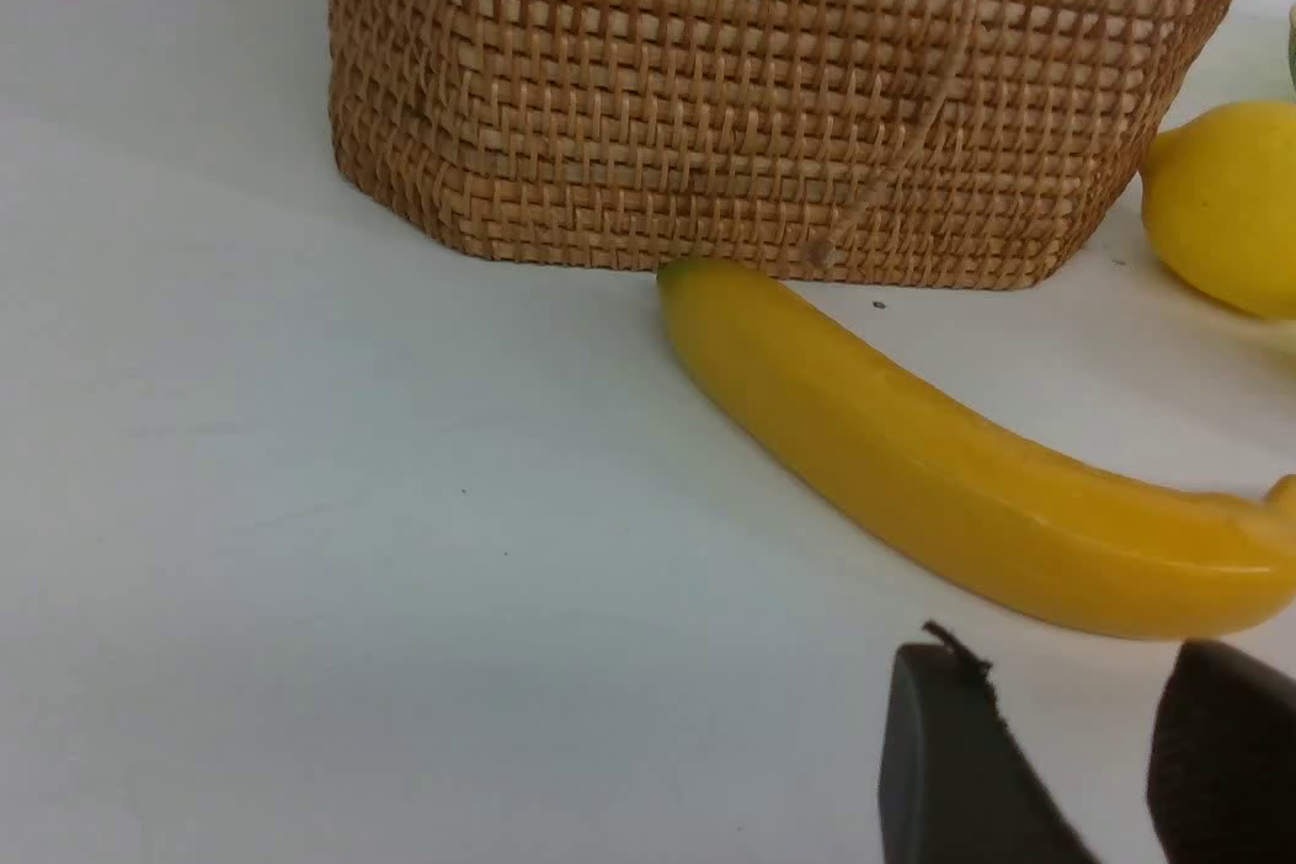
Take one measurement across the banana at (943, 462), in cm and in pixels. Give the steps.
Real span ≈ 15.4 cm
Edge pixels: (683, 365), (1295, 594)
Span in pixels = sqrt((1295 - 683)^2 + (594 - 365)^2) = 653 px
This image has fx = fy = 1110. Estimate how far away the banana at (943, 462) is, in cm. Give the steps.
Depth = focal length * real span / span in pixels = 1110 * 15.4 / 653 = 26.2 cm
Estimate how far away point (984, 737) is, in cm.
9.2
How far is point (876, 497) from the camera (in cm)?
26.4
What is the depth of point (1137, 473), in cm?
32.2
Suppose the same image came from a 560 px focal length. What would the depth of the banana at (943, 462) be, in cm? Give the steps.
Depth = focal length * real span / span in pixels = 560 * 15.4 / 653 = 13.2 cm
